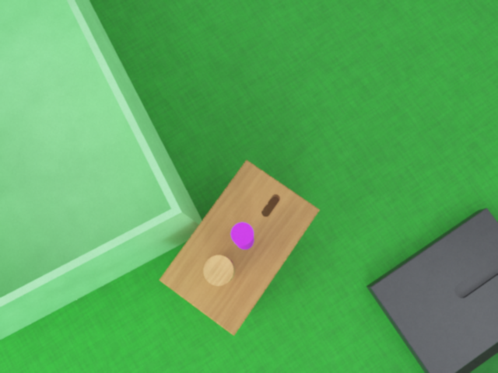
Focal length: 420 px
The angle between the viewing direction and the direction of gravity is 11°.
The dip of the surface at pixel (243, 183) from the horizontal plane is 0°.
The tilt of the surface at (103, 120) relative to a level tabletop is 0°.
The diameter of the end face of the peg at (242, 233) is 1 cm.
